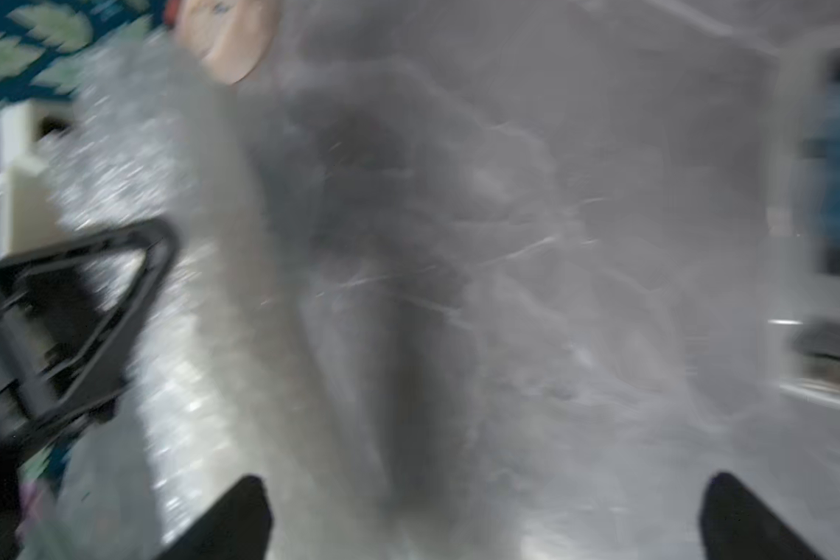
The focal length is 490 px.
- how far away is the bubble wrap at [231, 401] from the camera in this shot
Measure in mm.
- 198 mm
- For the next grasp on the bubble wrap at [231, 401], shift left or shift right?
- left
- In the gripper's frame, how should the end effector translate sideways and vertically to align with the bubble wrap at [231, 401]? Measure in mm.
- 96 mm to the left, 61 mm down
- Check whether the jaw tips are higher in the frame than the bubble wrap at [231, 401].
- no
